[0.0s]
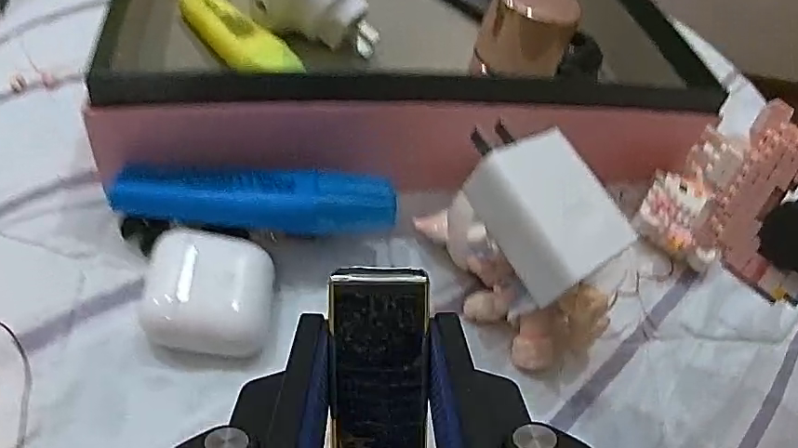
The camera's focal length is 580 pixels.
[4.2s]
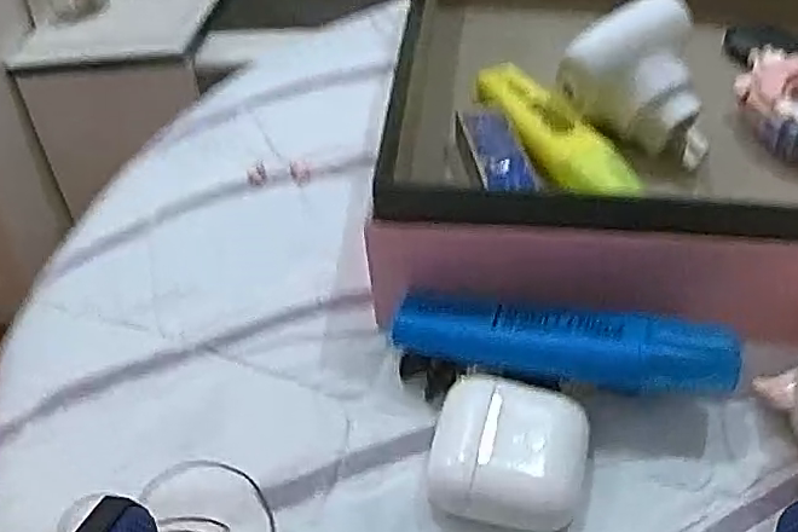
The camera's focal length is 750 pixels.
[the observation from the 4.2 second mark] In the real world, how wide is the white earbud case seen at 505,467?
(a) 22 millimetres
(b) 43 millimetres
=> (b)
